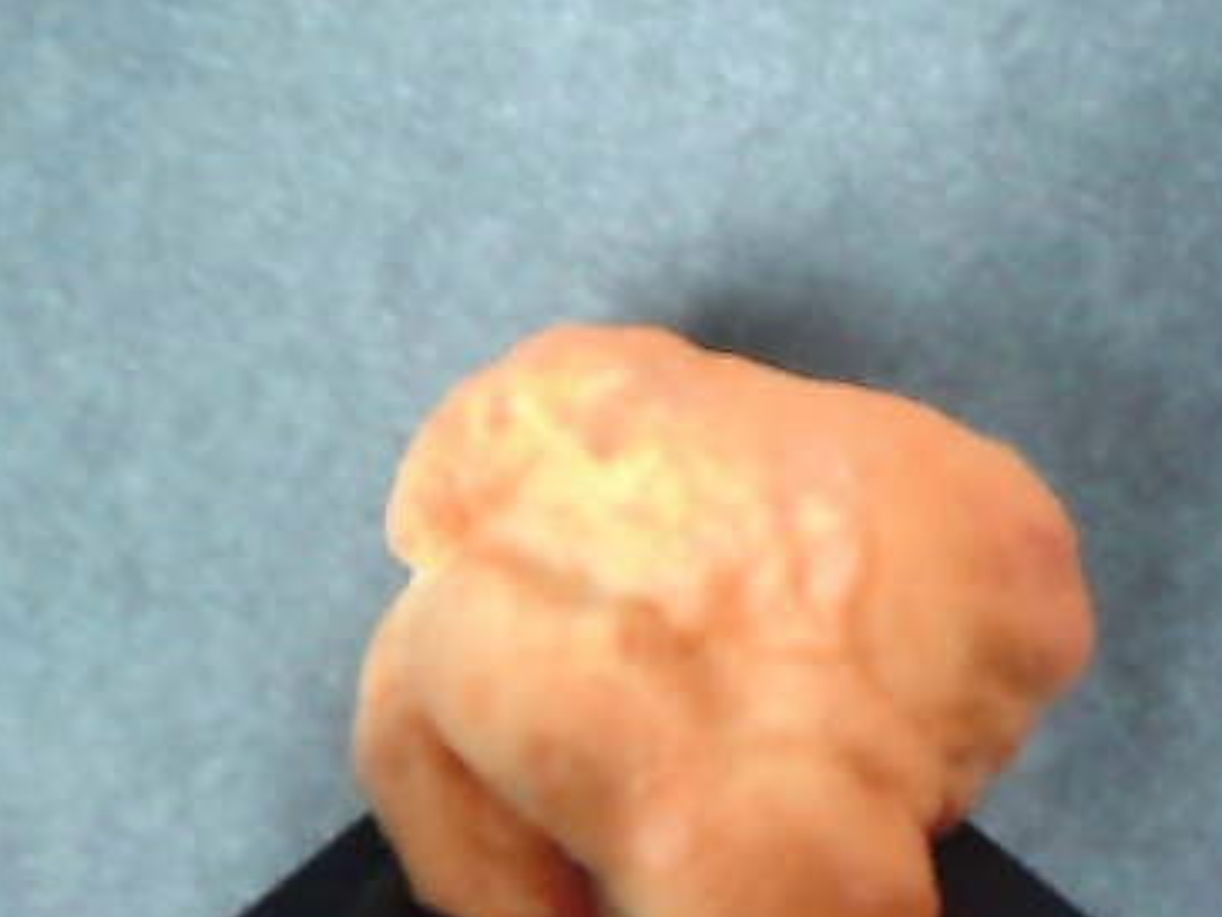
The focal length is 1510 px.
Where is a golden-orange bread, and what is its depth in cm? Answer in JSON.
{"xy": [733, 619], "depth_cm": 10.2}
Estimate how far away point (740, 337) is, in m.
0.147
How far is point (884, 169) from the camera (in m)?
0.147
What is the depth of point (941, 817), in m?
0.104
